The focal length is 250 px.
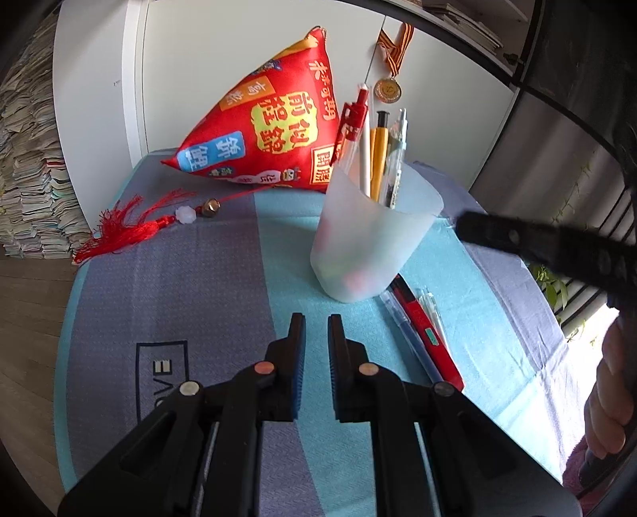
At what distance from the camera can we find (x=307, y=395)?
0.135m

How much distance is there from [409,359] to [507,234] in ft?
0.387

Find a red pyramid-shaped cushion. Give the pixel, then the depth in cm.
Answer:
[267,123], 18.0 cm

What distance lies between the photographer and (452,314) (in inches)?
8.02

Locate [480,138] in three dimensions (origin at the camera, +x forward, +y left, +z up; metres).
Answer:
(0.609, -0.533, 0.401)

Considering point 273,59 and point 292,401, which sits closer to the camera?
point 292,401

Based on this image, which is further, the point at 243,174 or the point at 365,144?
the point at 243,174

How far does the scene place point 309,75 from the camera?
0.595ft

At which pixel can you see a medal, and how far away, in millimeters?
(388,89), 459 millimeters

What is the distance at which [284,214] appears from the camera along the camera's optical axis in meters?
0.240

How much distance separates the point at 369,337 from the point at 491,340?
13.8 cm

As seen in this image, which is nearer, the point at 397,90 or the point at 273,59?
the point at 273,59

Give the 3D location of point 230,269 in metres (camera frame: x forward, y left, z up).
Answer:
(0.185, 0.071, -0.008)

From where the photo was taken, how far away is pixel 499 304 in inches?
8.91

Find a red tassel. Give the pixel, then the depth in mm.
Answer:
[124,230], 172 mm

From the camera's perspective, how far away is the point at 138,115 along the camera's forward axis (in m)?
0.374

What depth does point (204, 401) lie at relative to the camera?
0.202ft

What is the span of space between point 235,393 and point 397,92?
62.4cm

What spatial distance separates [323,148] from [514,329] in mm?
290

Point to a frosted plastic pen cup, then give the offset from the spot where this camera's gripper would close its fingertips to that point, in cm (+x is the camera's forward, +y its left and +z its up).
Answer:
(374, 242), offset (1.0, -3.2, 4.5)

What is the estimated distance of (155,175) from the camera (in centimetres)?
24.4
